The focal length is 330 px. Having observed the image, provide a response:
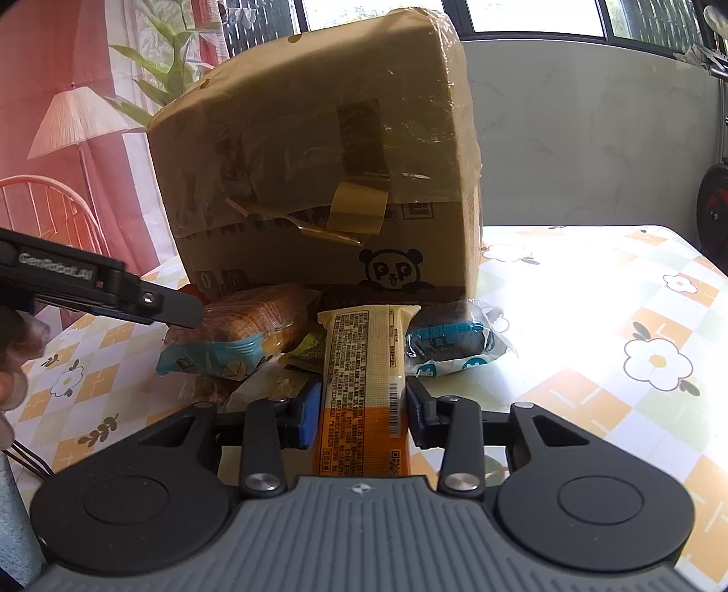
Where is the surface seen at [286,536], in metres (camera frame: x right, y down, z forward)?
(-0.012, 0.037, 0.043)

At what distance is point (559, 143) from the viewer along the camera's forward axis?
115.2 cm

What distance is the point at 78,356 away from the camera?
1.062 ft

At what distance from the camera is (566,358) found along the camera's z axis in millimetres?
192

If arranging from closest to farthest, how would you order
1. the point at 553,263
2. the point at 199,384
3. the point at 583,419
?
the point at 583,419 → the point at 199,384 → the point at 553,263

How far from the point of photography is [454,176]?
193 millimetres

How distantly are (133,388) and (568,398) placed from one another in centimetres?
33.6

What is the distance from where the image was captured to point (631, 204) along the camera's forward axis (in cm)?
115.3

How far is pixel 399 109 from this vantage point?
18.1cm

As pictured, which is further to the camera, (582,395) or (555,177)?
(555,177)

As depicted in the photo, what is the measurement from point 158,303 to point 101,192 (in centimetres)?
58.1

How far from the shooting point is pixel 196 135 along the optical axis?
23.7cm

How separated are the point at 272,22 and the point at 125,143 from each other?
56.34 inches

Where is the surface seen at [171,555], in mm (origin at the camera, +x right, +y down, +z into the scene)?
(-28, 38, 34)

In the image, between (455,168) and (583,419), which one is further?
(455,168)

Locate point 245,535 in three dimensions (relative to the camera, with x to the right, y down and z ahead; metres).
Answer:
(-0.018, 0.037, 0.042)

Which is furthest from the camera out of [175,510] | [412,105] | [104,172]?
[104,172]

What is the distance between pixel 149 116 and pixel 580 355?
2.768 feet

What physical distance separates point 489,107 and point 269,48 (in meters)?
1.320

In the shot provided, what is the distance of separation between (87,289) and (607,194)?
169.3 cm

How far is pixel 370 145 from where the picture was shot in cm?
19.9

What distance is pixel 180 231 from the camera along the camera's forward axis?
303 millimetres

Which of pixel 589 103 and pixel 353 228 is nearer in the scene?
pixel 353 228
